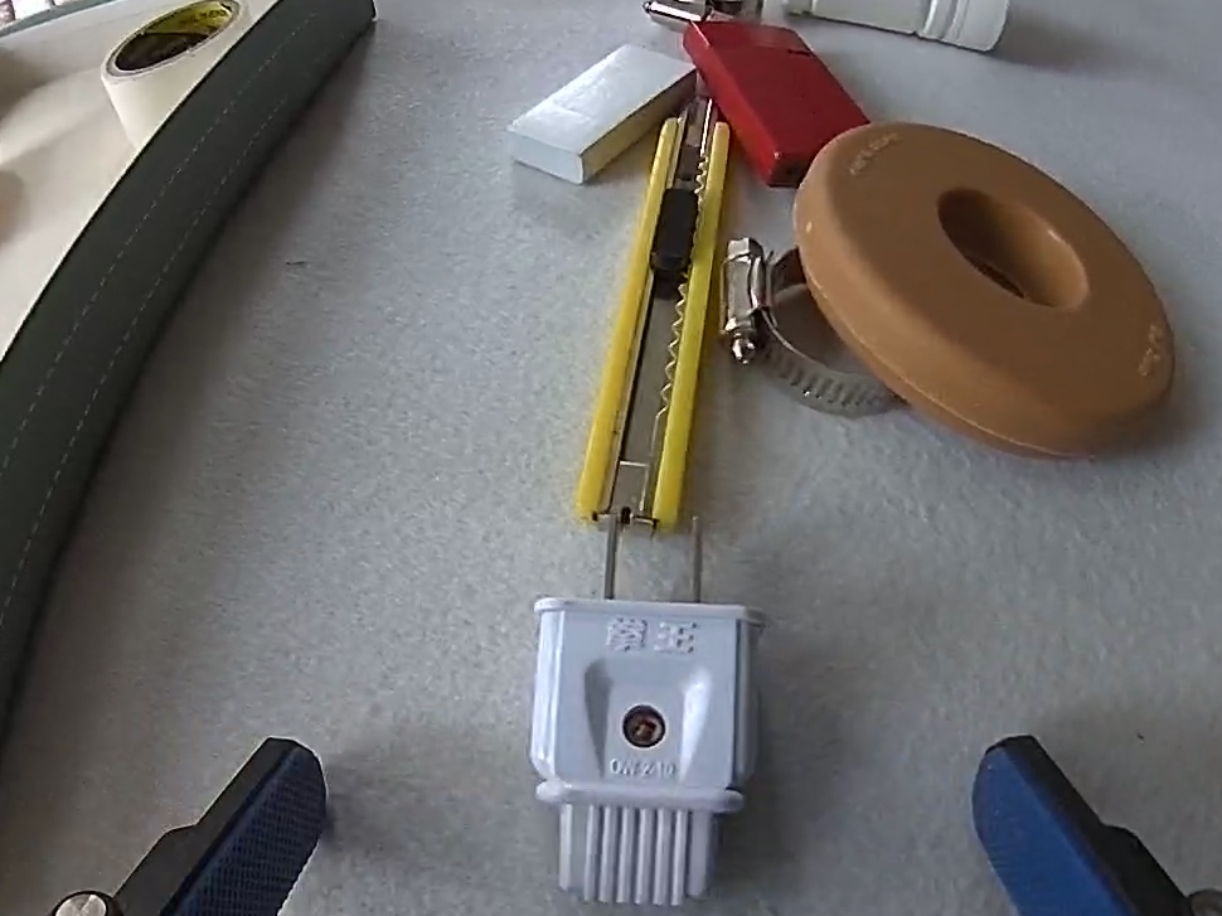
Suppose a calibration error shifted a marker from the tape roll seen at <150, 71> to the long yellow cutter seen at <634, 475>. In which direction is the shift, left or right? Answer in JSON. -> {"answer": "right"}
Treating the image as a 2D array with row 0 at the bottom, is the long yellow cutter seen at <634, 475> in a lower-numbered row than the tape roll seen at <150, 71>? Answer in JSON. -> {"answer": "yes"}
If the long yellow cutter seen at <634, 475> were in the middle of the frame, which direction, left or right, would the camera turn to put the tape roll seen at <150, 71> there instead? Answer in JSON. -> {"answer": "left"}
